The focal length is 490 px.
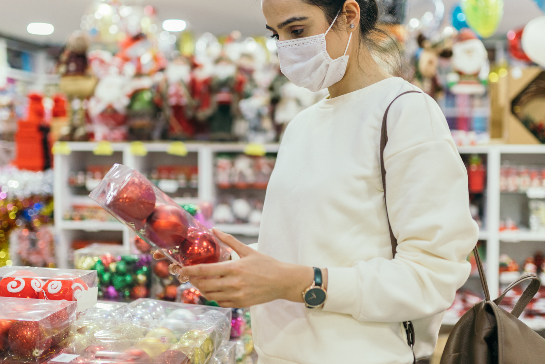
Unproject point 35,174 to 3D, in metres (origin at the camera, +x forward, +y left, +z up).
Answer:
(3.38, 1.61, 0.05)

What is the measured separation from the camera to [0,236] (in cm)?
292

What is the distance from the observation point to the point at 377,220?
34.1 inches

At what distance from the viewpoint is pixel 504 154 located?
322 centimetres

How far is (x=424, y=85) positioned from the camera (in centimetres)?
343

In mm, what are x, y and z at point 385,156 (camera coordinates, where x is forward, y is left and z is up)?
(833, -190, 43)

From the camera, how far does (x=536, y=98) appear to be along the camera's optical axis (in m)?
2.85

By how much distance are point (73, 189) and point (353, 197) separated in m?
3.04

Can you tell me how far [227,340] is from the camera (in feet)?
3.61

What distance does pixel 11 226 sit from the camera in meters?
2.97

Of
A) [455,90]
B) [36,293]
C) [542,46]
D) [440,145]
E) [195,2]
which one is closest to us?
[440,145]

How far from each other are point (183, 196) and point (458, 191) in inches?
110

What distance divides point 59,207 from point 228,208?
1129mm

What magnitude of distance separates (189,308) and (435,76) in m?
2.90

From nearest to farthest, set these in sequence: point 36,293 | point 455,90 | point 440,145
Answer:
point 440,145, point 36,293, point 455,90

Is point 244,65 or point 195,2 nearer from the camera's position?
point 244,65

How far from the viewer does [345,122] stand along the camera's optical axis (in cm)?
92

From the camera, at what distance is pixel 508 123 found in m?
2.82

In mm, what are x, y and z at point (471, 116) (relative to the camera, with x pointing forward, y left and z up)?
(6352, -2578, 852)

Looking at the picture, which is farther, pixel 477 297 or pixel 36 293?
pixel 477 297

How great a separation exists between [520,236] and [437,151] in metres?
2.40

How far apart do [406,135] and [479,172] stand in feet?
7.72

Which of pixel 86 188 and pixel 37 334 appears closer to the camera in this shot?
pixel 37 334
